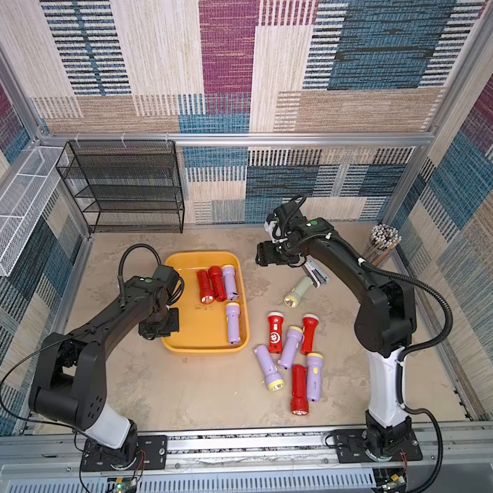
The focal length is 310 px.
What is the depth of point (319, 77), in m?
0.837
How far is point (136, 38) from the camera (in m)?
0.753
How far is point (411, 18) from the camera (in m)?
0.739
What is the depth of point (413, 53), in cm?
79.9
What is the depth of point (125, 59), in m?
0.792
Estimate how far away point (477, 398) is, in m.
0.834
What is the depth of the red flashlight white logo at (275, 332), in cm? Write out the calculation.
Edge pixels: (275, 312), (275, 353)
True span ≈ 12.1 cm
Apparent span = 353 - 312 = 41 px
Depth = focal length · true span / apparent span = 310 · 12.1 / 41 = 91.5 cm
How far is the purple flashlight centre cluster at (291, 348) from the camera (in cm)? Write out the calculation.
Edge pixels: (284, 369), (298, 326)
True span ≈ 12.6 cm
Apparent span = √((298 - 284)² + (369 - 326)²) = 45 px
Depth = focal length · true span / apparent span = 310 · 12.6 / 45 = 86.8 cm
